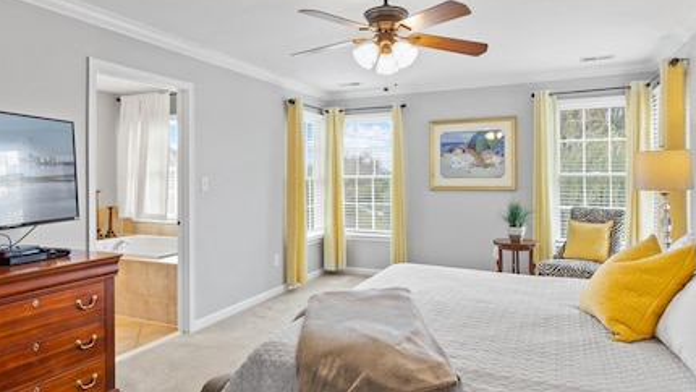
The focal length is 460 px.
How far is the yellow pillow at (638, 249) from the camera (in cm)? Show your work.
Opposite edges: (606, 262), (656, 235)
Physical span ≈ 30.3 cm
Apparent span = √((656 - 606)² + (262 - 235)²) = 57 px
Depth = focal length · physical span / apparent span = 460 · 30.3 / 57 = 244.5 cm
